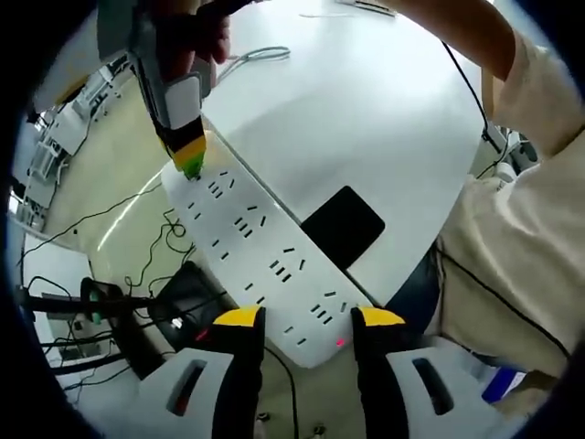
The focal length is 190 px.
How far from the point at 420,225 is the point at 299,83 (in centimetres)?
21.8

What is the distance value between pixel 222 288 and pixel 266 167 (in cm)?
83.1

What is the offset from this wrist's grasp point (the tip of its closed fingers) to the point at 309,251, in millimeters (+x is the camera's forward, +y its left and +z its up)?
(6, -5, 28)

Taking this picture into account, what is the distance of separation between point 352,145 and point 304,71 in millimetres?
149

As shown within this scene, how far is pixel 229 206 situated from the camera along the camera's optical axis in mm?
139

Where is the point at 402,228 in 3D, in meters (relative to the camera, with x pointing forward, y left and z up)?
(0.155, -0.086, -0.008)

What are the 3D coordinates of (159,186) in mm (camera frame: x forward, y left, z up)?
(933, 911, 209)

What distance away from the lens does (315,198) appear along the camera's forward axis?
158 mm

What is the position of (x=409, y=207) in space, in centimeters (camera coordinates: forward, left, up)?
(16.1, -9.7, 1.2)

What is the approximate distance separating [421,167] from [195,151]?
0.21 m

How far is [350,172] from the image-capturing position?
16.7 centimetres

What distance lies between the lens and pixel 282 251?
5.15 inches

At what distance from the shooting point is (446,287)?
0.28m

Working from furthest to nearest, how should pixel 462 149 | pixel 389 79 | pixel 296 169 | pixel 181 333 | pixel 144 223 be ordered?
pixel 144 223 → pixel 181 333 → pixel 389 79 → pixel 462 149 → pixel 296 169

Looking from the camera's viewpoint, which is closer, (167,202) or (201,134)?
(201,134)

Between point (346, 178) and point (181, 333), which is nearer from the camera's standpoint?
point (346, 178)

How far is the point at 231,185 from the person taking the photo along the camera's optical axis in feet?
0.47

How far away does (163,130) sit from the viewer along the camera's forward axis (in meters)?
0.09

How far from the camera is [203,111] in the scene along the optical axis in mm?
184

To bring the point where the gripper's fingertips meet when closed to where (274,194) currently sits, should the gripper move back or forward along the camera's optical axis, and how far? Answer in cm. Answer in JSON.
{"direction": "forward", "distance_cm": 3.3}

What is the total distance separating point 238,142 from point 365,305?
0.597 feet

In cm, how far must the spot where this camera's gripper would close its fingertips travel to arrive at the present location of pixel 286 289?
1.1

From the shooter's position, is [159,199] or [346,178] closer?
[346,178]

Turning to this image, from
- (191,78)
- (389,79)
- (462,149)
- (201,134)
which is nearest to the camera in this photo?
(191,78)

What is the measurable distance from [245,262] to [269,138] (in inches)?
4.66

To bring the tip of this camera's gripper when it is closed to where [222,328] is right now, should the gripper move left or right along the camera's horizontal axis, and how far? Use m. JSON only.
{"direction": "left", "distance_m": 0.037}

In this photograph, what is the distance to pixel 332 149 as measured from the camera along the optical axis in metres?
0.17
